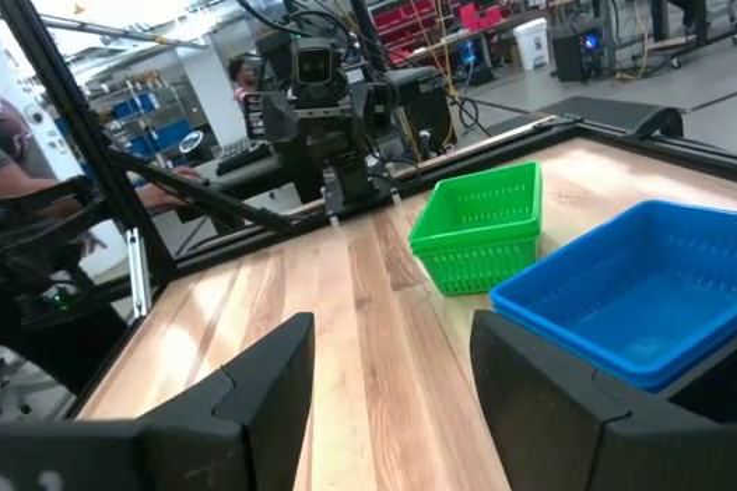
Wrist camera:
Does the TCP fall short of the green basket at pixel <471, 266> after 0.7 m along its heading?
Nope.
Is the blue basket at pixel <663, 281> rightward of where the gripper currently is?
Yep.
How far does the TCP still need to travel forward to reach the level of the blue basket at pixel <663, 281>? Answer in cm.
21.2 cm.
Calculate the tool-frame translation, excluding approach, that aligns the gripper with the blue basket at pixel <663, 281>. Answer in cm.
Right 22.5 cm, down 8.2 cm.
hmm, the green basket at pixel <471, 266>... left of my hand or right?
Right.
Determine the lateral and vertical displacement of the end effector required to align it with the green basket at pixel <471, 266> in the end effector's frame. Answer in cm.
Right 10.2 cm, down 10.1 cm.
